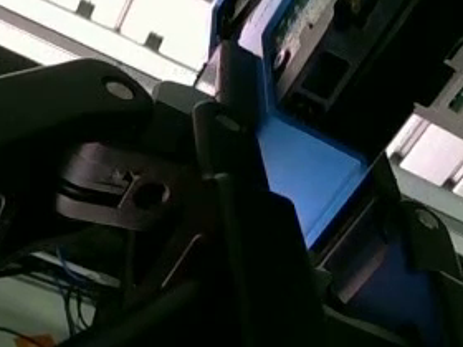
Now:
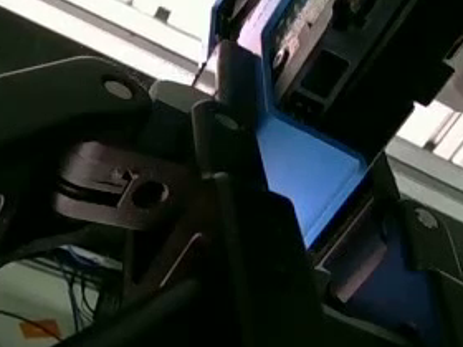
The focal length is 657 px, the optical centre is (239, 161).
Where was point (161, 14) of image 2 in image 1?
[152, 41]
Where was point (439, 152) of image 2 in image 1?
[458, 191]
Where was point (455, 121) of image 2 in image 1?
out of view
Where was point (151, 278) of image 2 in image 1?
on the gripper
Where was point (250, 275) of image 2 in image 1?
on the gripper
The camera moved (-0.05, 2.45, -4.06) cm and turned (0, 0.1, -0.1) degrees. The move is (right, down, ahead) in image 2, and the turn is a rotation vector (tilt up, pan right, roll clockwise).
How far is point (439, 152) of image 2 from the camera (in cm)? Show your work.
Match in image 1: (458, 191)
Lens distortion: small
With the camera's turn undone = (458, 191) rotated by (0, -0.1, 0.1) degrees = (457, 191)
Parallax in y = 191 − 152 = 39 px
Pixels from centre = 191 − 161 = 30 px
Depth = (focal length × move down − pixels from centre × move ahead) ÷ parallax = (657 × 2.45 − 30 × (-4.06)) ÷ 39 = (1609.65 − (-121.8)) ÷ 39 = 1731.45 ÷ 39 = 44.4 cm
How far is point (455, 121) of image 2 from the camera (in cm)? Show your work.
Match in image 1: out of view, so can't triangulate
Depth by eye ≈ 43.3 cm
